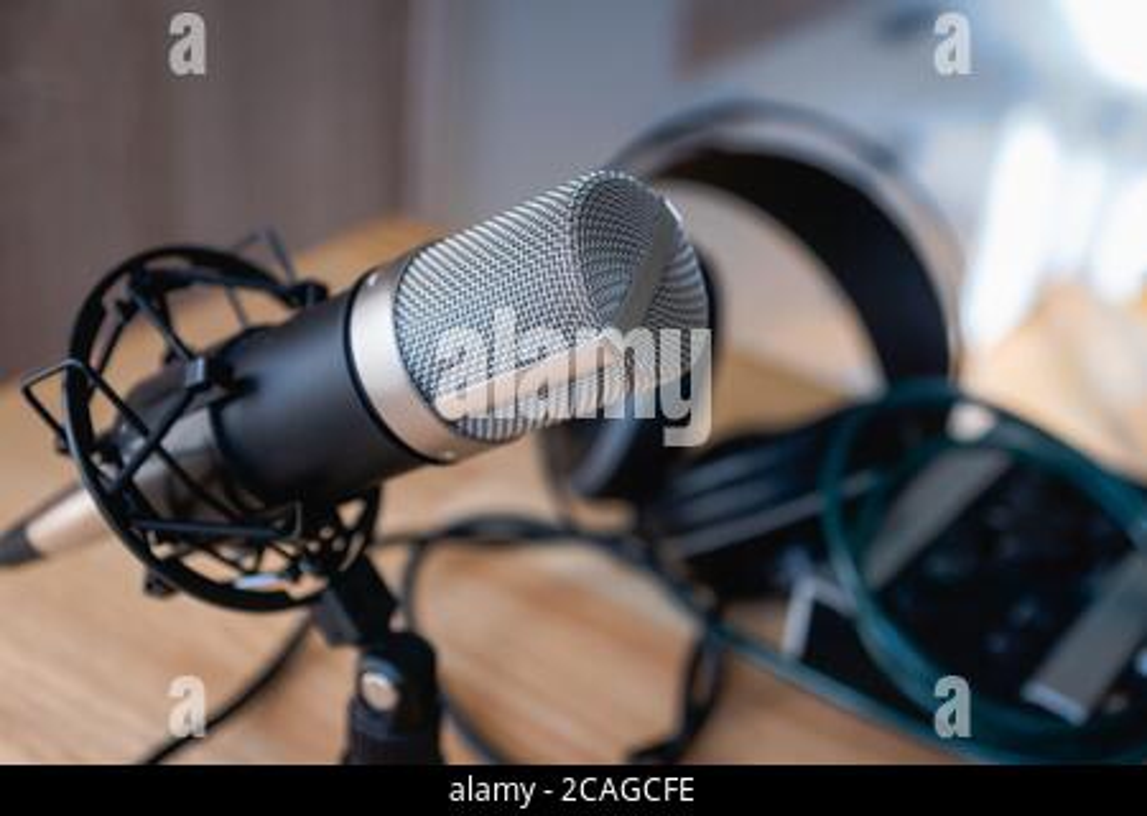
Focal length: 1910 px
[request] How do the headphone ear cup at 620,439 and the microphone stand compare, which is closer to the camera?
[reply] the microphone stand
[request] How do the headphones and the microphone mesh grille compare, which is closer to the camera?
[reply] the microphone mesh grille
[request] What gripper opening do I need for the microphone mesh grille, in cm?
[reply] 4.6 cm
